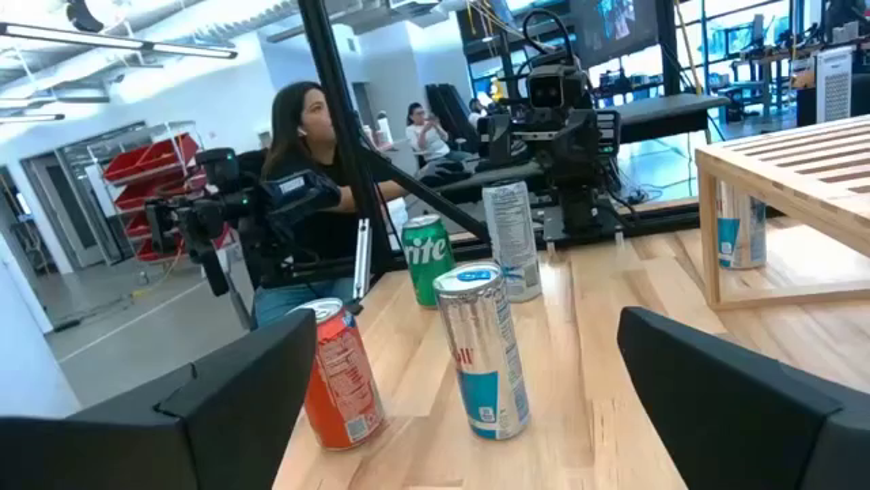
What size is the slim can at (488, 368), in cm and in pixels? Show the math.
True size ≈ 14.0 cm
Endpoints: (465, 266), (504, 439)
Size in the image = √((504 - 465)² + (439 - 266)²) = 177 px
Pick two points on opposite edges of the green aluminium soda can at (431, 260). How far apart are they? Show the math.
True size ≈ 6.3 cm
Endpoints: (408, 267), (452, 254)
Size in the image = √((452 - 408)² + (267 - 254)²) = 46 px
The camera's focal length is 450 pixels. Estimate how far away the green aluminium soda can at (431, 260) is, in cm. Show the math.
Depth = focal length · true size / size in the image = 450 · 6.3 / 46 = 61.6 cm
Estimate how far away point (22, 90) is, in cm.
440.9
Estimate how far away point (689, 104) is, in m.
1.02
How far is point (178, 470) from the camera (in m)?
0.06
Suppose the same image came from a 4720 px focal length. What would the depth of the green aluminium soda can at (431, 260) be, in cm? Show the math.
Depth = focal length · true size / size in the image = 4720 · 6.3 / 46 = 646.4 cm
